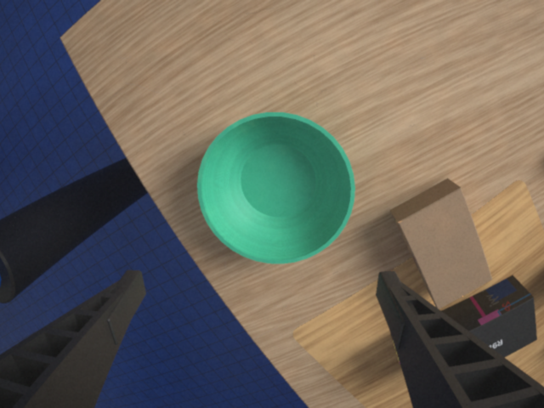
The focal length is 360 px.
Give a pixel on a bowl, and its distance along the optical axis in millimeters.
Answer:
(276, 188), 273 millimeters

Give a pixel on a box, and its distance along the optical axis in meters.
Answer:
(443,242), 0.248 meters

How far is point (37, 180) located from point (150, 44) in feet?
3.202

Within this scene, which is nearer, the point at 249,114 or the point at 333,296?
the point at 249,114

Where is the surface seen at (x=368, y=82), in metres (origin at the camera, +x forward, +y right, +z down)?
(0.245, 0.070, -0.089)

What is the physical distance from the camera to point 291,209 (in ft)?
0.909

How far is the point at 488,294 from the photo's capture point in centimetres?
28.0

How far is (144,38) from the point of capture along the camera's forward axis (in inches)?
9.74

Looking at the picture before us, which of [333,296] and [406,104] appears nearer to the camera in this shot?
[406,104]

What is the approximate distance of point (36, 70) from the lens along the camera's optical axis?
85.9 cm

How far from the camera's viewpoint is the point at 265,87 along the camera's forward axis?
0.830 ft

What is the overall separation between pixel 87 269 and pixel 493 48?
46.91 inches

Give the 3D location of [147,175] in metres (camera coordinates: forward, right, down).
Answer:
(0.283, -0.103, -0.024)

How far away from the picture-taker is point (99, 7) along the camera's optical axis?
0.240 m

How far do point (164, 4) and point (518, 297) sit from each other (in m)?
0.382

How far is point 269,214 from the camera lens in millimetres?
280

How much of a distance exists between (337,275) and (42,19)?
1.087m

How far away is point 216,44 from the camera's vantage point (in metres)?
0.246
